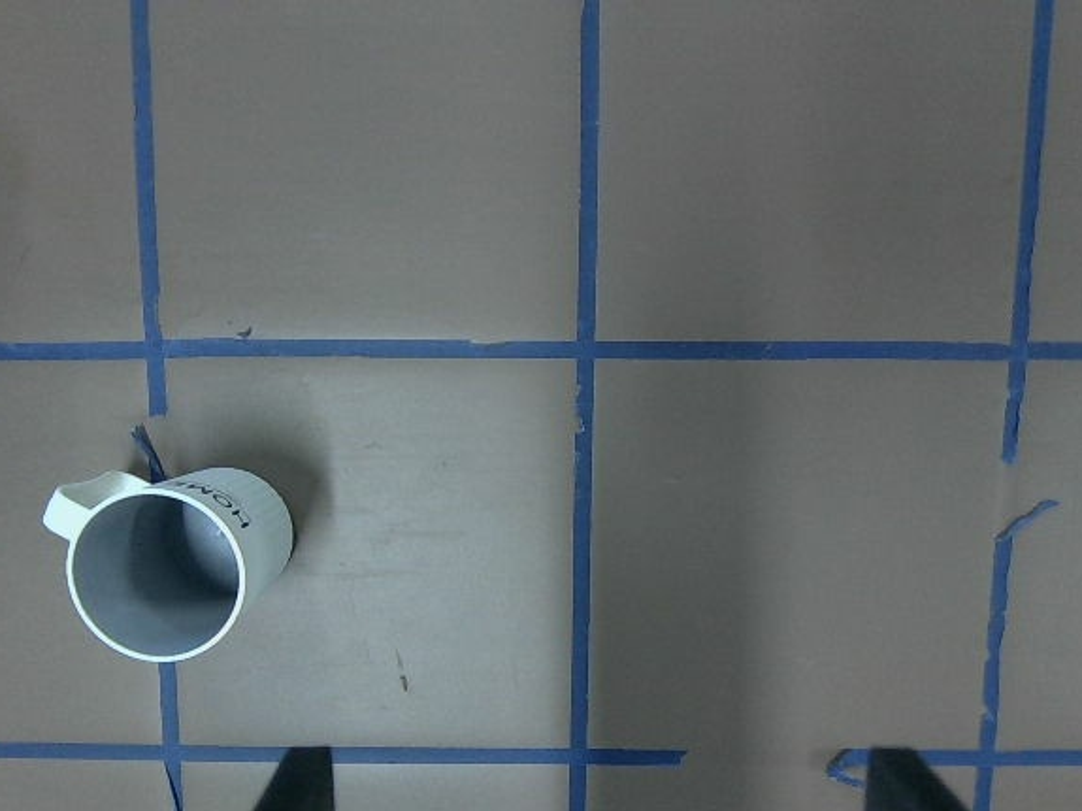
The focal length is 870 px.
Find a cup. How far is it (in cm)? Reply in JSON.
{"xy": [163, 568], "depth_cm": 48.3}
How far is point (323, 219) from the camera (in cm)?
47.8
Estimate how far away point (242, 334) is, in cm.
48.7
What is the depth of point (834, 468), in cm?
49.3
